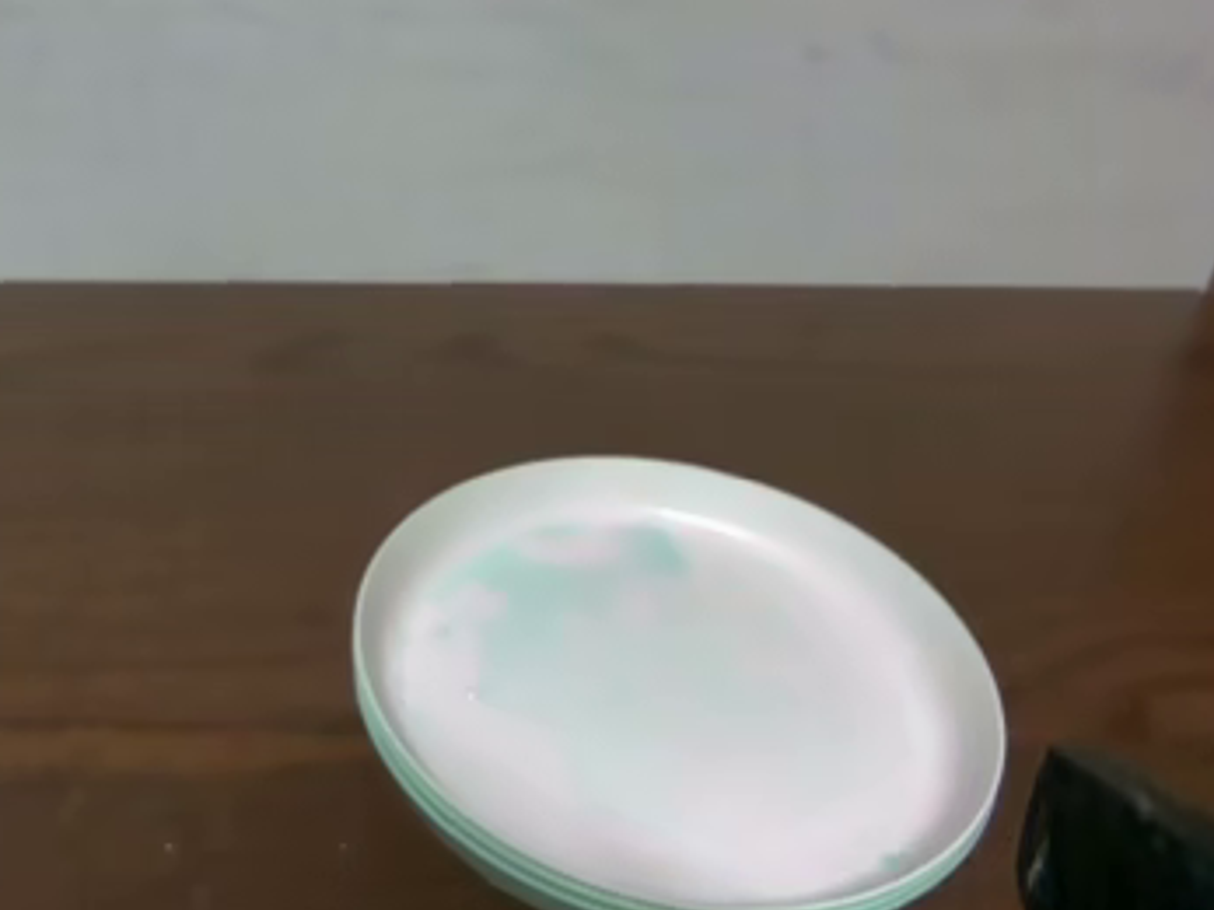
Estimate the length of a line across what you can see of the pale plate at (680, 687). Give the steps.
Actual size: about 18.2 cm
Opposite edges: (357, 630), (1000, 747)
Apparent size = sqrt((1000 - 357)^2 + (747 - 630)^2) = 654 px
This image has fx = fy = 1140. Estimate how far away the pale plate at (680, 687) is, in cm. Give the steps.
Depth = focal length * actual size / apparent size = 1140 * 18.2 / 654 = 31.7 cm
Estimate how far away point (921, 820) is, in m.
0.30
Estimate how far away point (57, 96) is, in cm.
56.6
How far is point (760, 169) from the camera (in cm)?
62.9
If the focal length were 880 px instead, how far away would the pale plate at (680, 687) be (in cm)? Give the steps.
Depth = focal length * actual size / apparent size = 880 * 18.2 / 654 = 24.5 cm
